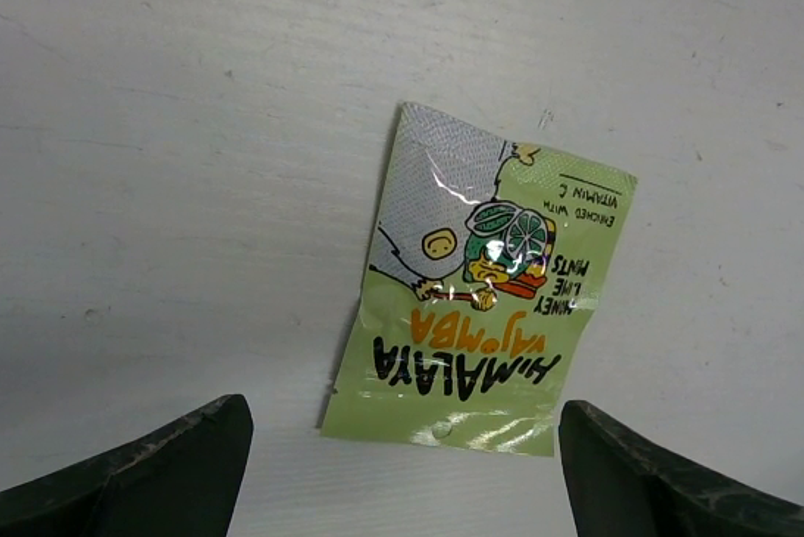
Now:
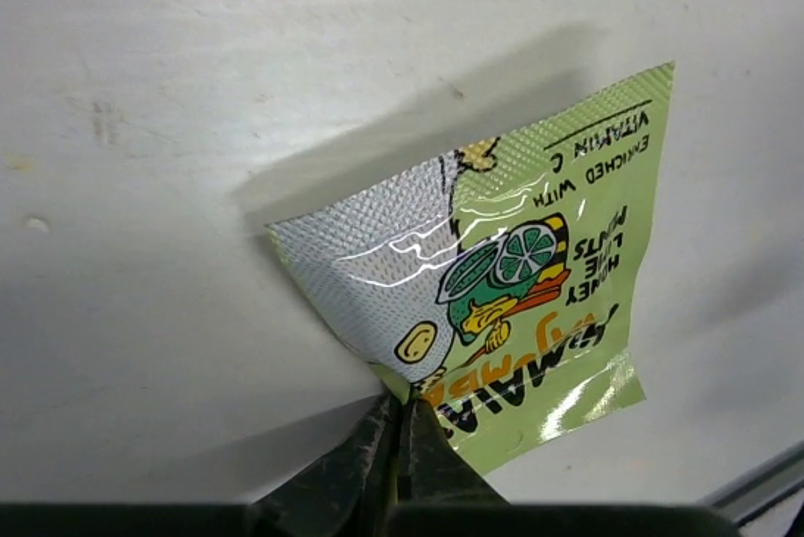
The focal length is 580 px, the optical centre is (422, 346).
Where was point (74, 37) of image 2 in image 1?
[552, 78]
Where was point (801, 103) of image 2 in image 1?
out of view
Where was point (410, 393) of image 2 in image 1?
moved
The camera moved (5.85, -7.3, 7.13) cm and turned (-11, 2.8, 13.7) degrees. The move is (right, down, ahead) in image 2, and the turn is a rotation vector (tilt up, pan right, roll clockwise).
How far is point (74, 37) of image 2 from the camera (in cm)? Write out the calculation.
Match in image 1: (552, 78)
Lens distortion: small
With the camera's turn undone = (552, 78) rotated by (11, -2.8, -13.7) degrees = (448, -92)
Disparity in x = 448 - 74 = 374 px
Pixels from centre = 448 - 422 = 26 px
Depth = (focal length * move right - pixels from centre * move ahead) / disparity = (580 * 5.85 - 26 * 7.13) / 374 = (3393 - 185.38) / 374 = 3207.62 / 374 = 8.6 cm
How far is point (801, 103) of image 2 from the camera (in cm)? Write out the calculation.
Match in image 1: out of view, so can't triangulate
Estimated depth ~ 17.9 cm
